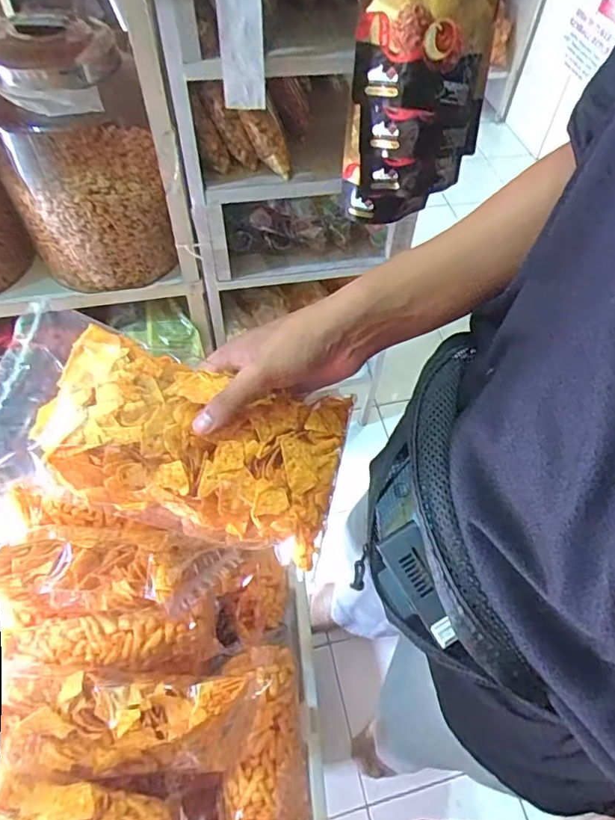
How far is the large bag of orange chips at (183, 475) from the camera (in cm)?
38.9
